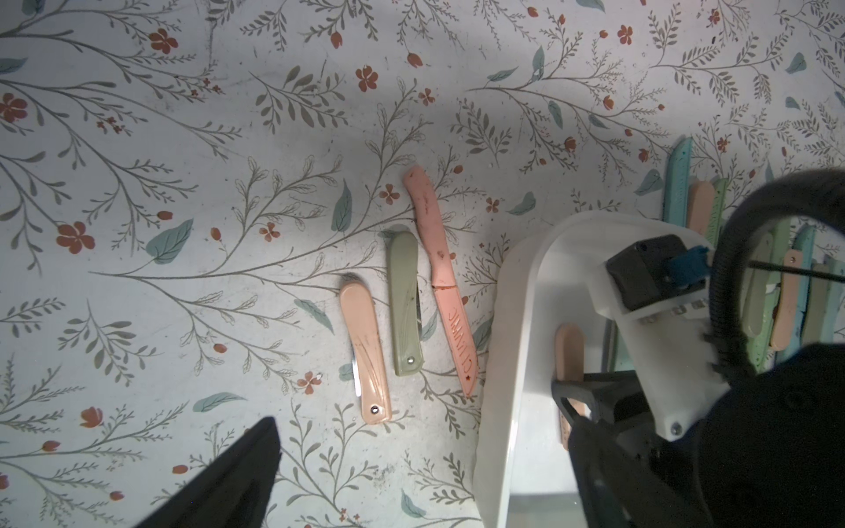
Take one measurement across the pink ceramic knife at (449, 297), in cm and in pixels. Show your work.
Actual span ≈ 16.9 cm
Edge pixels: (414, 167), (474, 388)
Span in the image = √((474 - 414)² + (388 - 167)²) = 229 px
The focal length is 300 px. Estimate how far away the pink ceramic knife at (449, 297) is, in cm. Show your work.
Distance from the camera = focal length × actual span / span in the image = 300 × 16.9 / 229 = 22.1 cm
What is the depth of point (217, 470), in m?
0.071
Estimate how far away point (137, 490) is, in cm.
19.2
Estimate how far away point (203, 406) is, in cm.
19.9
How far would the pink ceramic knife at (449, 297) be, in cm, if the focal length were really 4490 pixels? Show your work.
Distance from the camera = focal length × actual span / span in the image = 4490 × 16.9 / 229 = 331.4 cm
